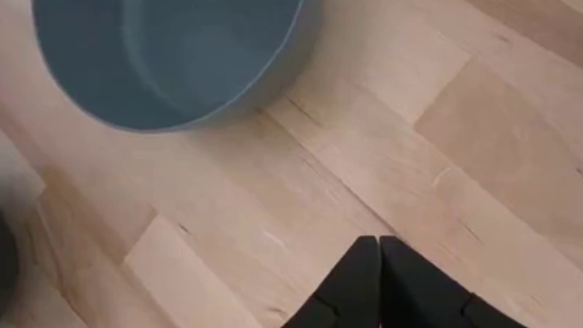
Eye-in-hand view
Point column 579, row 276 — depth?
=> 20.9 cm
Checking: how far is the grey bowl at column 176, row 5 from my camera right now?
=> 30.2 cm
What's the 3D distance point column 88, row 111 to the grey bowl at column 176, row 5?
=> 9.6 cm
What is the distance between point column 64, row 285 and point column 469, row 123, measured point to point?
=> 28.0 cm
